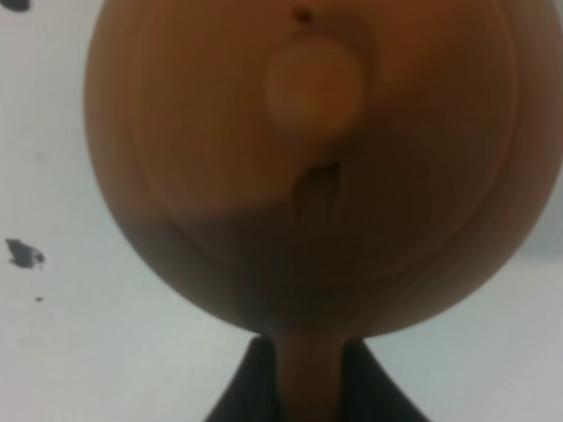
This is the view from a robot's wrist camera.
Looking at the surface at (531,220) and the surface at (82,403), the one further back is the surface at (82,403).
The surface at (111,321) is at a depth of 7 in.
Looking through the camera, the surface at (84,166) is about 7 in away.
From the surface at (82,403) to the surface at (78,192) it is 3 in.
